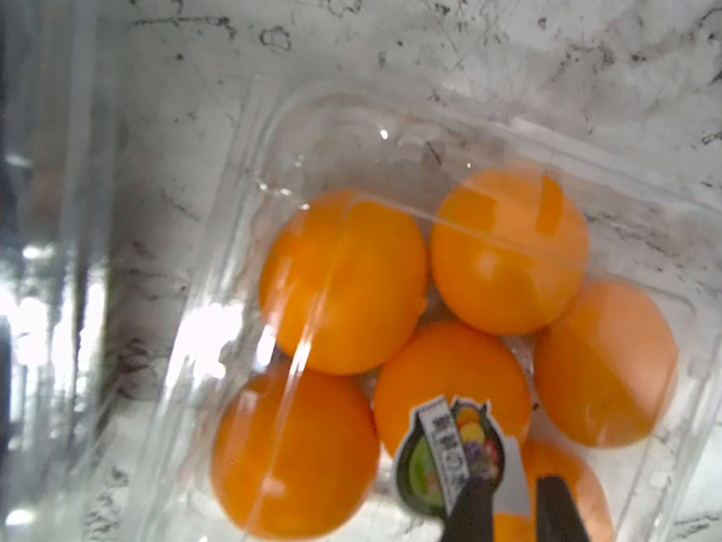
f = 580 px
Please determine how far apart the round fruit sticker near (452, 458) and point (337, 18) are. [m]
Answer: 0.091
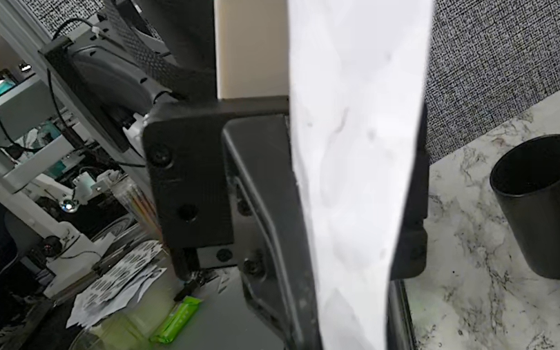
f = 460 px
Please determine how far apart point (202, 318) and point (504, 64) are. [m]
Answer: 0.634
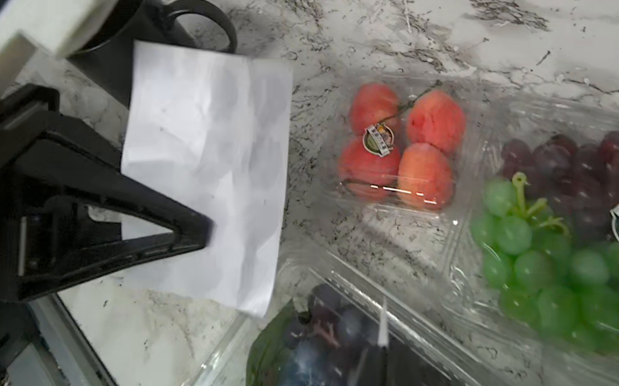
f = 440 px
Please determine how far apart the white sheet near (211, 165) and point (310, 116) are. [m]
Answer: 0.184
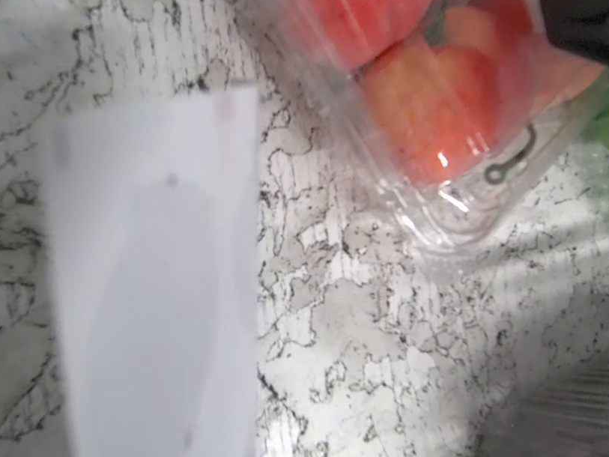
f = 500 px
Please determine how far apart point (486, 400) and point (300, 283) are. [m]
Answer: 0.077
